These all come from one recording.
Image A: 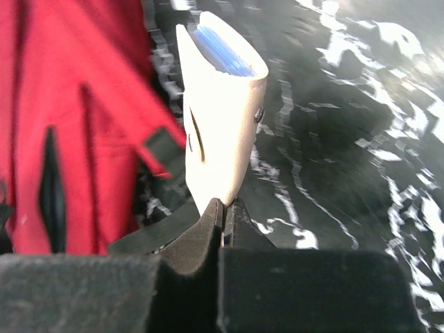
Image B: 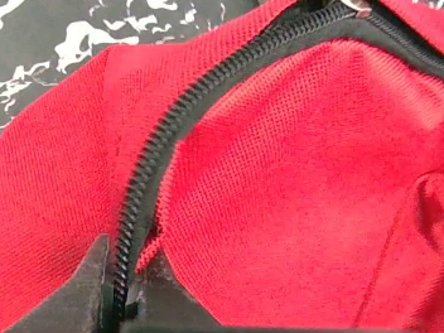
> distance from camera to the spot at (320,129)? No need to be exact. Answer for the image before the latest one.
Estimated at 208 mm.
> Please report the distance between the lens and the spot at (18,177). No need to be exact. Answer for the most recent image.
It's about 167 mm away.
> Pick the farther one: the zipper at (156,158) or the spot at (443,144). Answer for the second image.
It would be the spot at (443,144).
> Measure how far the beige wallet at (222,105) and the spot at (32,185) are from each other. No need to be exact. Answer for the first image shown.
About 292 mm.
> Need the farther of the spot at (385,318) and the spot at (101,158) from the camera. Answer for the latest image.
It's the spot at (385,318).
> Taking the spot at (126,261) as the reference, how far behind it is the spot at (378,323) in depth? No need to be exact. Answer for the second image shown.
The spot at (378,323) is farther by 122 mm.
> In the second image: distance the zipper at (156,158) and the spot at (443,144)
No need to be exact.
Close to 150 mm.
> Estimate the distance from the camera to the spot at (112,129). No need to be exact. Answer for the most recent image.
167 mm, roughly.
